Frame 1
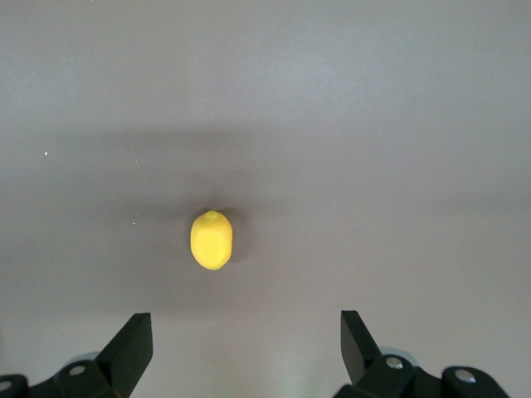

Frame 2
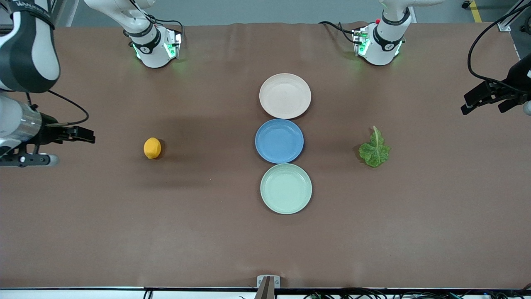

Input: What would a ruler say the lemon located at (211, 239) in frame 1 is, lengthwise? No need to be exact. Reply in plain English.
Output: It comes to about 0.09 m.
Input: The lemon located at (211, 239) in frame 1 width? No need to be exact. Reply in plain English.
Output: Something like 0.06 m.
